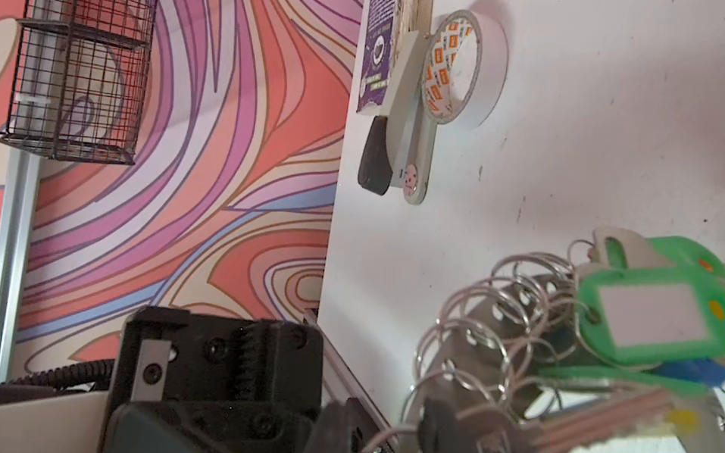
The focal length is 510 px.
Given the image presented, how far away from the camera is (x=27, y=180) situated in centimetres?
58.9

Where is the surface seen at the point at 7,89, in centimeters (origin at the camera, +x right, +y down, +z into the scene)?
(-40.3, -15.0, 57.9)

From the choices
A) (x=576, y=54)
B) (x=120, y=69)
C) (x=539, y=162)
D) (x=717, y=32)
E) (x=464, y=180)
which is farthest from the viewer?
(x=120, y=69)

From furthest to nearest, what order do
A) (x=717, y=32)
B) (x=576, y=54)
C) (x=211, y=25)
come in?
(x=211, y=25), (x=576, y=54), (x=717, y=32)

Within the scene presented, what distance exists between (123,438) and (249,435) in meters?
0.036

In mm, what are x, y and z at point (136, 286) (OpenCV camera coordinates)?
(-287, 65, 682)

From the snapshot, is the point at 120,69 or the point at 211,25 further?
the point at 211,25

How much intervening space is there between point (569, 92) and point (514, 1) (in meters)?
0.098

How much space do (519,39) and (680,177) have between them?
0.534 feet

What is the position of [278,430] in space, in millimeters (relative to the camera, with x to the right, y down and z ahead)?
(-26, 58, 174)

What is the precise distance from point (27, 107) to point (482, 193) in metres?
0.508

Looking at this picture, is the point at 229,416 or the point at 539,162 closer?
the point at 229,416

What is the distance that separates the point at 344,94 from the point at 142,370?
0.590m

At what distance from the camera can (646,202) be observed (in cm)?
26.0

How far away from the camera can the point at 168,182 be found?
2.192ft

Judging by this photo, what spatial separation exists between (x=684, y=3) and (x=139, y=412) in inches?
11.27

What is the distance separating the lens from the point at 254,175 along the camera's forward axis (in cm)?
70.4

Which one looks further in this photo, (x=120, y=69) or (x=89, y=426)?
(x=120, y=69)

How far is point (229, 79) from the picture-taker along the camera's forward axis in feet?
2.188

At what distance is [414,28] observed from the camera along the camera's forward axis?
47.5 centimetres

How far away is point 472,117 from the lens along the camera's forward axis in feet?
1.281

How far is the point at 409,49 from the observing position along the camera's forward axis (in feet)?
1.464

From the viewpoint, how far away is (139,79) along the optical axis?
0.609 meters
